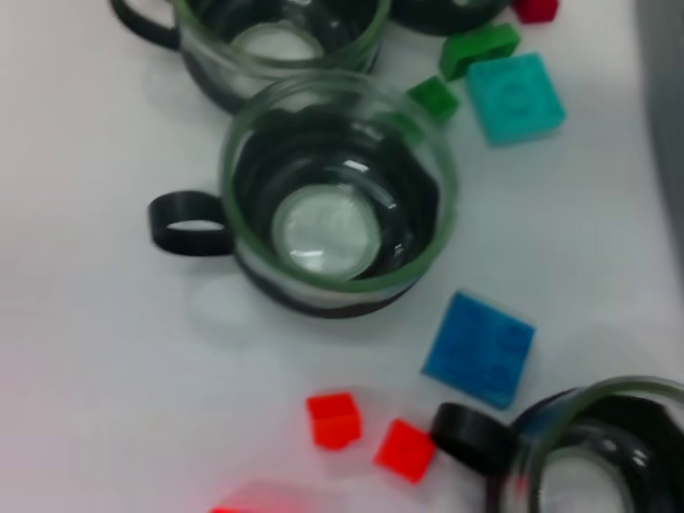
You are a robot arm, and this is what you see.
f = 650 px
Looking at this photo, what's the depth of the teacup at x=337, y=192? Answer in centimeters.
Around 24.6cm.

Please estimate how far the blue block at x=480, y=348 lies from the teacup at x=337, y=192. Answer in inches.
Around 3.1in.

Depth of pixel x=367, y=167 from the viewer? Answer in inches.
Around 9.4in.

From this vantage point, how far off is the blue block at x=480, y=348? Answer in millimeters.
Around 229mm.

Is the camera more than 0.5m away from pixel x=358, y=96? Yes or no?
No.

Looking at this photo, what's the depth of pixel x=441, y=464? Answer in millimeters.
Around 219mm.

